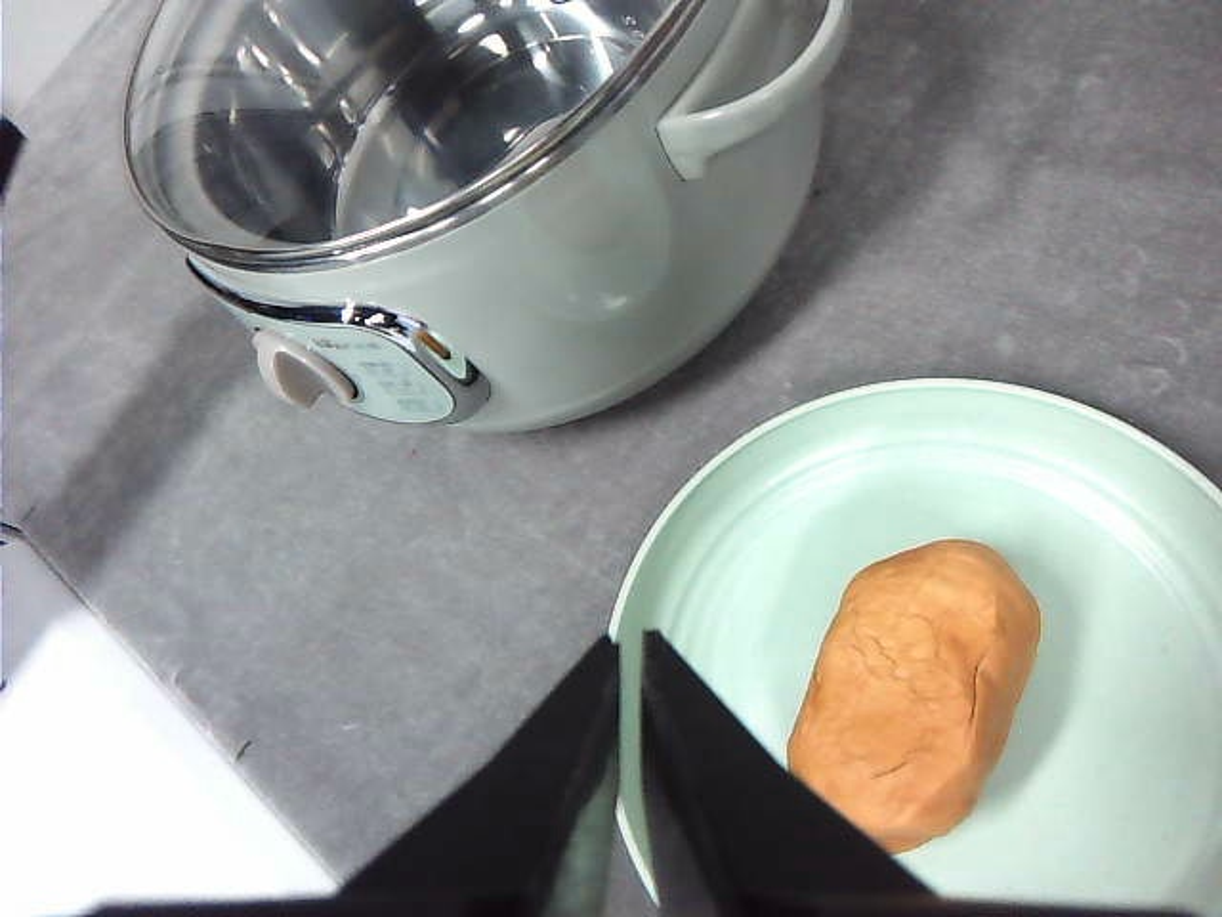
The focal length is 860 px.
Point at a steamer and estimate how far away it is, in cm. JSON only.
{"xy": [480, 213], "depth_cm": 24.2}
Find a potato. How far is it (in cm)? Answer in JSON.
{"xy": [917, 690], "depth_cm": 22.2}
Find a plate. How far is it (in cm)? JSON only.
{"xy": [802, 518], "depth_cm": 30.6}
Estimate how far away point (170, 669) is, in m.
0.390
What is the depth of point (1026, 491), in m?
0.282
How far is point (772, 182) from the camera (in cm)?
29.5
